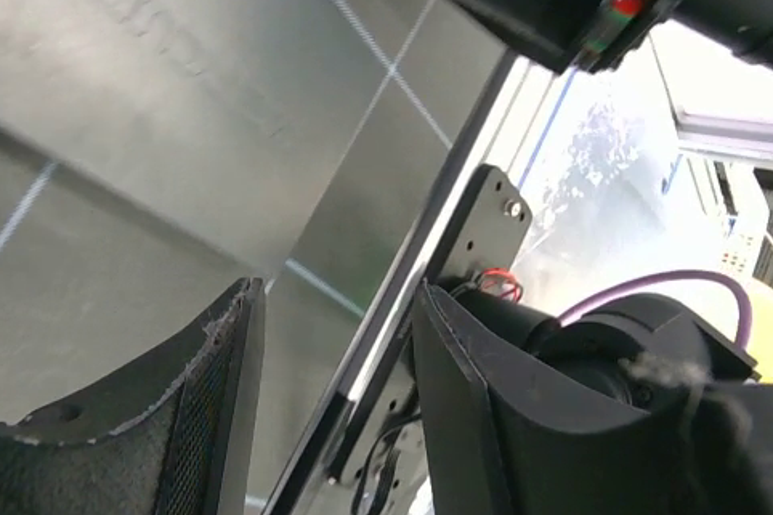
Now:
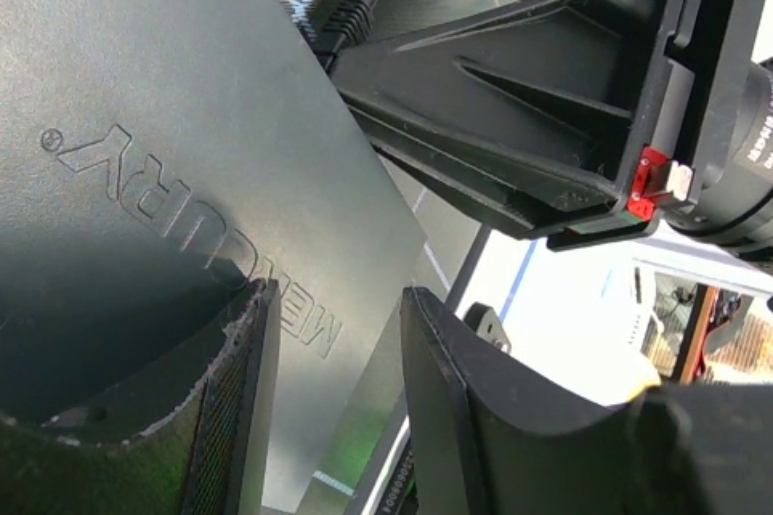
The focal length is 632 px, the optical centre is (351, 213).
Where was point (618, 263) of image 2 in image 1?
[687, 159]
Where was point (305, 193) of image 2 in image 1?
[249, 8]
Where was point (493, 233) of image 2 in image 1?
[500, 99]
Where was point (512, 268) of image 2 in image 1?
[531, 138]
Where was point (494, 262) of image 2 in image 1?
[506, 128]
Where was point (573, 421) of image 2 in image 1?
on the gripper
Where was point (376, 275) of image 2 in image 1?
[335, 92]
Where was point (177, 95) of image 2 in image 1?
out of view
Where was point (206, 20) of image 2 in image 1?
out of view
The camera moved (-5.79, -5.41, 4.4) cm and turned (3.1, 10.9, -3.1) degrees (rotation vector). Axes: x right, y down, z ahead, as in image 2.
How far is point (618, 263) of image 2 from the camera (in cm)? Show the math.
In image 1: (687, 159)
Lens distortion: small
Without the rotation = (687, 159) rotated by (-3.1, -10.9, 3.1) degrees = (546, 210)
Parallax in x = 546 - 618 = -72 px
Pixels from centre = 546 - 351 = 195 px
Depth = (focal length * move right - pixels from centre * move ahead) / parallax = (632 * (-5.79) - 195 * 4.4) / (-72) = (-3659.28 - 858) / (-72) = -4517.28 / (-72) = 62.7 cm
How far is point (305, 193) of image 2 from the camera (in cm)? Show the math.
In image 1: (249, 8)
Lens distortion: small
Without the rotation = (249, 8) rotated by (-3.1, -10.9, 3.1) degrees = (134, 28)
Parallax in x = 134 - 305 = -171 px
Pixels from centre = 134 - 351 = -217 px
Depth = (focal length * move right - pixels from centre * move ahead) / parallax = (632 * (-5.79) - (-217) * 4.4) / (-171) = (-3659.28 - (-954.8)) / (-171) = -2704.48 / (-171) = 15.8 cm
